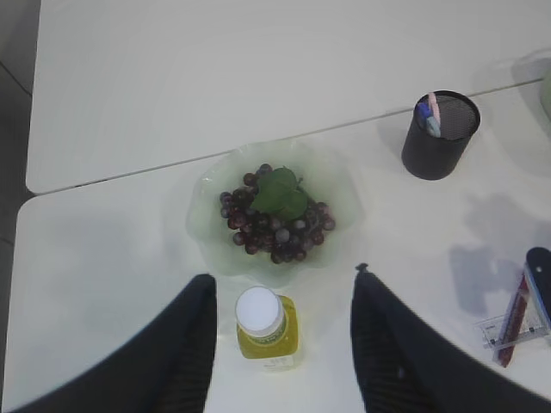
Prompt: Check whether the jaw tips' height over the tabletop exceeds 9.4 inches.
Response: Yes

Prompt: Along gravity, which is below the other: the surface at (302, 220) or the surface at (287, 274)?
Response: The surface at (287, 274)

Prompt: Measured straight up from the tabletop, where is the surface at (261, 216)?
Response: 2.3 inches

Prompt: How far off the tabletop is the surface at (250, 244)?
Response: 1.2 inches

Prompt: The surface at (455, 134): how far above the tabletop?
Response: 2.9 inches

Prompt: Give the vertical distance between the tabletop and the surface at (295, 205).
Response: 2.2 inches

